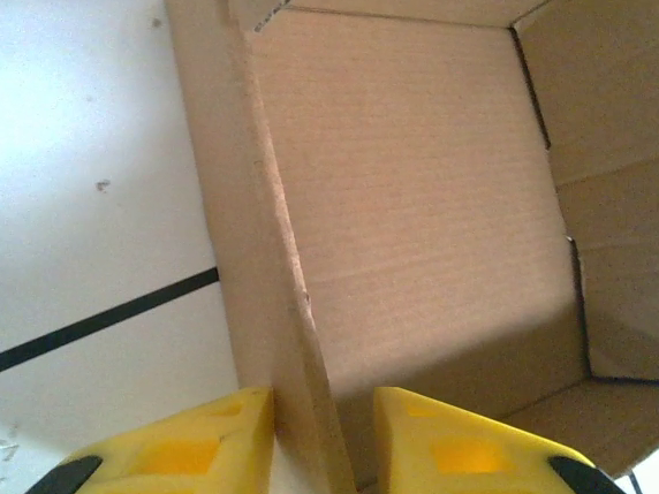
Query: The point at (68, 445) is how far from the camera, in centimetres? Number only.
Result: 10.0
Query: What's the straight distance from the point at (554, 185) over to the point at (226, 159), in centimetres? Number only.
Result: 14.4
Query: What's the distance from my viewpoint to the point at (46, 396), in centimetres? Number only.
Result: 9.9
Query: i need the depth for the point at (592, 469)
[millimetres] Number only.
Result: 63
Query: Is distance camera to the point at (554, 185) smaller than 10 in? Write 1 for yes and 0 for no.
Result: 1
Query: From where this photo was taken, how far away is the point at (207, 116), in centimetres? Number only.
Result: 10.1
